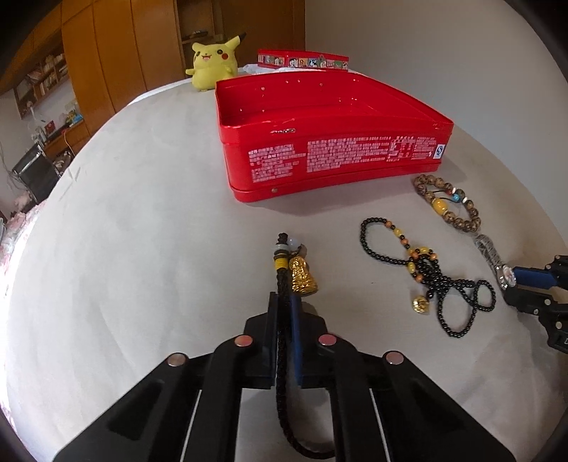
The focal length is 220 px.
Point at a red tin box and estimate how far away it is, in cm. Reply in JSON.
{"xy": [269, 58], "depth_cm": 50.8}
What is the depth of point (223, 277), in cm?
13.4
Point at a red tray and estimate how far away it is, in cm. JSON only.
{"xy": [294, 132], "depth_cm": 13.6}
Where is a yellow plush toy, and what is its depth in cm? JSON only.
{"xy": [213, 61], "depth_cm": 37.9}
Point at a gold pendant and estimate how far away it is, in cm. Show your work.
Position in the image: (304, 284)
Edges: (290, 258), (308, 294)
Size in the image = √((308 - 290)² + (294 - 258)²) = 40 px
True size ≈ 2.5 cm
Depth = focal length · true size / size in the image = 220 · 2.5 / 40 = 13.8 cm
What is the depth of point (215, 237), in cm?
15.3
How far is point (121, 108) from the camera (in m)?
1.27
